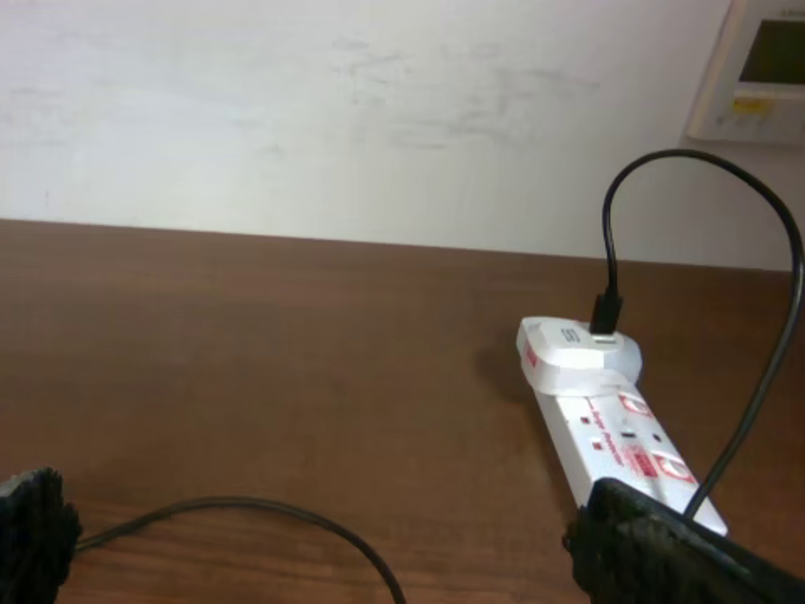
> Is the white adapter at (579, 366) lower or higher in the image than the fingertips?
In the image, the white adapter at (579, 366) appears higher than the fingertips.
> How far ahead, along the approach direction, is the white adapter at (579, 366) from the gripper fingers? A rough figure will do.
Still 0.23 m.
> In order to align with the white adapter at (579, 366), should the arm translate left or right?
Right for the white adapter at (579, 366).
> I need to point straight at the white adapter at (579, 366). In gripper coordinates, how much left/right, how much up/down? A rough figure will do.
Go 0.16 m right and 0.11 m down.
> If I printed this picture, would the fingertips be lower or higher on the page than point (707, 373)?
In the picture, the fingertips appear lower than point (707, 373).
